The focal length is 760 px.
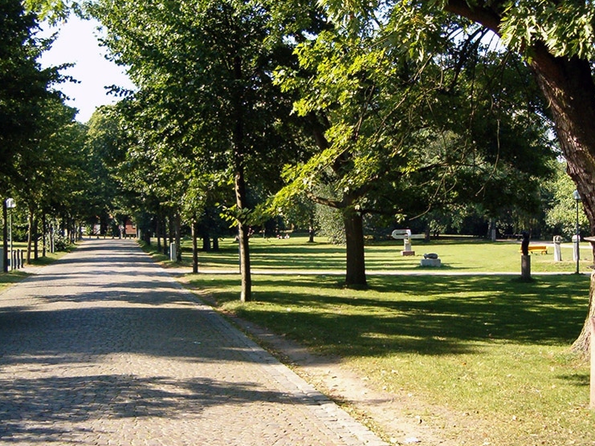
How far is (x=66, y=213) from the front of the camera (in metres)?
55.8

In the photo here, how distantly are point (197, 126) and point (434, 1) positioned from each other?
10.9m

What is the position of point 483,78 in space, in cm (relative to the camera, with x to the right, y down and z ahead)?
(306, -238, 1230)

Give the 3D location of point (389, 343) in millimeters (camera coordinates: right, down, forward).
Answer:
(1539, 2031, 12622)

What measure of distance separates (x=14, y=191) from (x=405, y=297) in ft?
35.3

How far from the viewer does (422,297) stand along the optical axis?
21691 mm

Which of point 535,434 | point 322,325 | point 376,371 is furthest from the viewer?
point 322,325

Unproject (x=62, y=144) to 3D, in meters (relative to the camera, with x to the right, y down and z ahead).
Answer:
(-8.98, -2.99, 29.32)

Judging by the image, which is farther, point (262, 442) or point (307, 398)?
point (307, 398)

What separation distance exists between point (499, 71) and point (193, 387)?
6432 millimetres

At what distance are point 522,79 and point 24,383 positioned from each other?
925 centimetres

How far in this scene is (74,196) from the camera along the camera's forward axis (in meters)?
48.5

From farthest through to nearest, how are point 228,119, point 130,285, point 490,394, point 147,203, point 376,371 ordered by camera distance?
point 147,203 → point 130,285 → point 228,119 → point 376,371 → point 490,394

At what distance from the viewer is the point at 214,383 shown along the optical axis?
31.7ft

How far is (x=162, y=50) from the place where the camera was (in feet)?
60.2

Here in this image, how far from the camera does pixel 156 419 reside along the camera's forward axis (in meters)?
7.68

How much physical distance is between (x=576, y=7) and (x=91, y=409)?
6.56 metres

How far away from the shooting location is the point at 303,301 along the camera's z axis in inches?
804

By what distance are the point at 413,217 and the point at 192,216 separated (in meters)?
13.7

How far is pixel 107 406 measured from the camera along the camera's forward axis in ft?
26.9

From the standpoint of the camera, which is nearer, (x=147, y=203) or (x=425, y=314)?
(x=425, y=314)

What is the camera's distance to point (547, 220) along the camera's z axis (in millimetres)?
72452

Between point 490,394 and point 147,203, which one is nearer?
point 490,394
